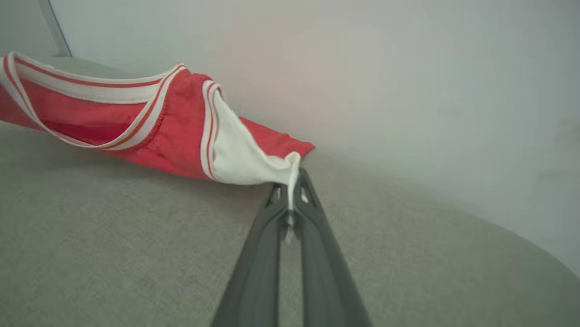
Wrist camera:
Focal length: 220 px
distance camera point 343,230 I'd estimate 25.0 cm.
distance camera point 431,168 I'd estimate 46.7 cm.
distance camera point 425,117 I'd estimate 41.8 cm.
